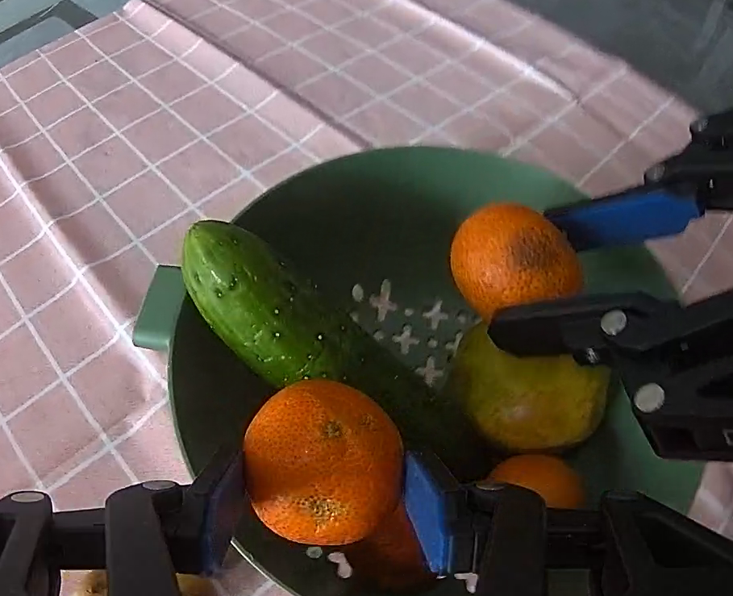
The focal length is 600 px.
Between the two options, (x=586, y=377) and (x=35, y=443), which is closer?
(x=586, y=377)

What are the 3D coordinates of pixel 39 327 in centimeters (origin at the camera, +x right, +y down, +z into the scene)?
(-16.8, 1.4, 27.8)

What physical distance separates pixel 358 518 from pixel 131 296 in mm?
192

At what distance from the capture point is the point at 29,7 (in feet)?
3.964

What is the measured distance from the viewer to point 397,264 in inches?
11.32

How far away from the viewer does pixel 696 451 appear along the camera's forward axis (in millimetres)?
112

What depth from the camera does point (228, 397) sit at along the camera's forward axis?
0.206 m

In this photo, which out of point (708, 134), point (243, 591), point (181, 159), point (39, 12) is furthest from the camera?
point (39, 12)

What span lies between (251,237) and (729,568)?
0.541ft

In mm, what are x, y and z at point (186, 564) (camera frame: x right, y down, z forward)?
(-33, 49, 99)

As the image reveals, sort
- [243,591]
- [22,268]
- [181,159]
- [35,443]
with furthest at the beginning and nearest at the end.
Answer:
[181,159], [22,268], [35,443], [243,591]

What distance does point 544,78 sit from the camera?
42.0 centimetres

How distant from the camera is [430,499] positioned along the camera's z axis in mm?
125

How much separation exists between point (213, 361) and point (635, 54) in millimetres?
1372

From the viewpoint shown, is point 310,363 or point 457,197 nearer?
point 310,363

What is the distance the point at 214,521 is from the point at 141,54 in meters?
0.409

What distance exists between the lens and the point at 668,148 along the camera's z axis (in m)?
0.393

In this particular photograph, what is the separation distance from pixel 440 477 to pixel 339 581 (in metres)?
0.080

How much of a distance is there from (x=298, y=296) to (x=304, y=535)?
0.077m

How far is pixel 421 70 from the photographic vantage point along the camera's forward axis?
0.415m

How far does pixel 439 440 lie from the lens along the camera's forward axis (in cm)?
21.7

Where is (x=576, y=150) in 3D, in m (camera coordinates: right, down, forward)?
(0.141, -0.099, 0.378)

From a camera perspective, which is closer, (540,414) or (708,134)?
(708,134)
